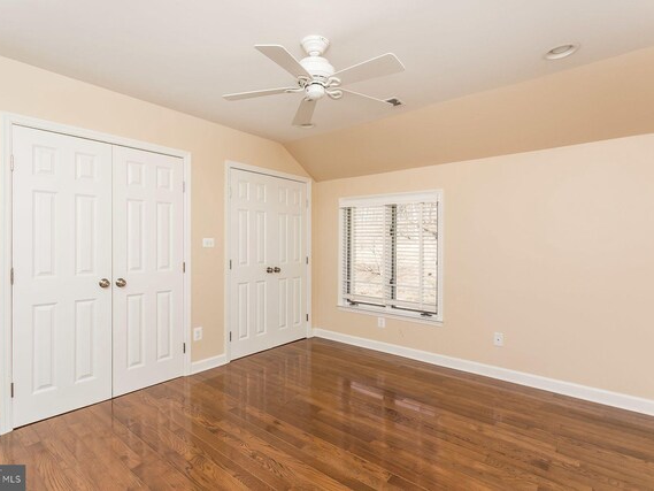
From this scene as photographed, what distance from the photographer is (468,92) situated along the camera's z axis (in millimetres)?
2937

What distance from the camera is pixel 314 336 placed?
4.96 m

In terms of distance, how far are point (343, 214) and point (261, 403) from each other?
2.63 m

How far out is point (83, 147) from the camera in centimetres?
275

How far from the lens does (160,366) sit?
326 centimetres

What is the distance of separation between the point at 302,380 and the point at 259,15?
2.94 metres

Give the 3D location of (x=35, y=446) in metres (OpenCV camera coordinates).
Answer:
(-1.87, 1.29, 2.22)

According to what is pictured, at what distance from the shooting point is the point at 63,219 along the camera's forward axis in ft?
8.69

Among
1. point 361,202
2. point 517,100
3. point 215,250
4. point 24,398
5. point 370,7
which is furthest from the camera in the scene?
point 361,202

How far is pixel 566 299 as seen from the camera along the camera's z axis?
10.7ft

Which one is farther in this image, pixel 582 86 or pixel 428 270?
pixel 428 270

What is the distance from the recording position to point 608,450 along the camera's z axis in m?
2.36

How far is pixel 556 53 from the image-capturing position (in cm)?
232

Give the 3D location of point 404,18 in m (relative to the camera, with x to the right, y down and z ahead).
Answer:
(0.42, -1.24, 1.98)

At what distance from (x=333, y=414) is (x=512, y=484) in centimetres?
122

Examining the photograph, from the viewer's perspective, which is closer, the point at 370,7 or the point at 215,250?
the point at 370,7

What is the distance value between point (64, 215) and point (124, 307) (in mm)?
884

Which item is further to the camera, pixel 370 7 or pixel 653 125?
pixel 653 125

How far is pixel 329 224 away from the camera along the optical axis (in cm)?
489

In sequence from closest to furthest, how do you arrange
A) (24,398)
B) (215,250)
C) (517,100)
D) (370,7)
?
(370,7) → (24,398) → (517,100) → (215,250)

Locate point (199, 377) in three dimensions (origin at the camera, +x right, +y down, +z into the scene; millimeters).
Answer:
(-1238, 1279, 3411)

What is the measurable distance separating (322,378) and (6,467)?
91.4 inches

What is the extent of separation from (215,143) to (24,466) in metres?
2.96
